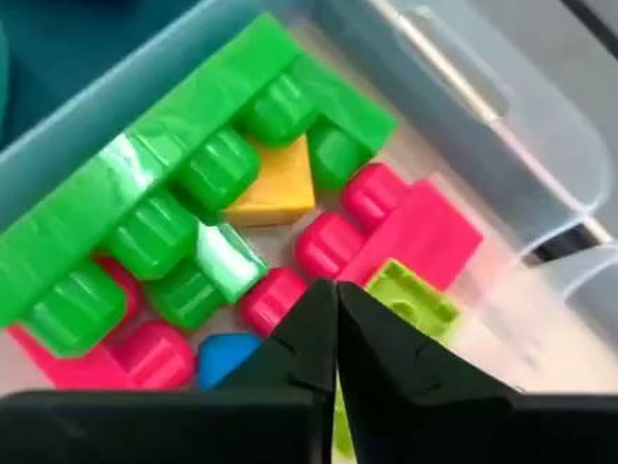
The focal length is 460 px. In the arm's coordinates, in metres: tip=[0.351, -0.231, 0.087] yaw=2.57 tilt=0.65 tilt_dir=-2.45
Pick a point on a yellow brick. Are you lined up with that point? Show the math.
Yellow brick: at (274, 201)
Going straight down, the gripper lands at: (267, 316)
Offset right in the picture ≈ -0.004 m
Offset up in the picture ≈ 0.040 m
Picture right, in the arm's axes = (cos(yaw), sin(yaw)) = (cos(2.57), sin(2.57)) = (-0.841, 0.541)
Picture up, in the arm's axes = (-sin(yaw), cos(yaw)) = (-0.541, -0.841)
Move = offset right × picture right + offset up × picture up = -0.004 × (-0.841, 0.541) + 0.040 × (-0.541, -0.841) = (-0.018, -0.036) m
Target = tip + move = (0.351, -0.231) + (-0.018, -0.036) = (0.333, -0.267) m
Distance to move = √((-0.018)² + (-0.036)²) = 0.040 m
Lined up (within 0.02 m)? 0.040 ≥ 0.02, so no
